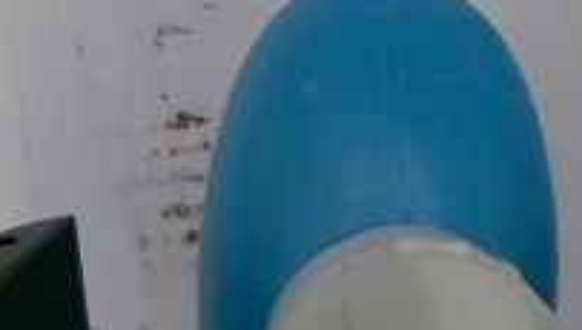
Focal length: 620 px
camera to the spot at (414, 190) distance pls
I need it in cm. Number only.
7.9

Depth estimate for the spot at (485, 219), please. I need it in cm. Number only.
8.1

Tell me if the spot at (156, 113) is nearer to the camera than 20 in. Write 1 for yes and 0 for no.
1

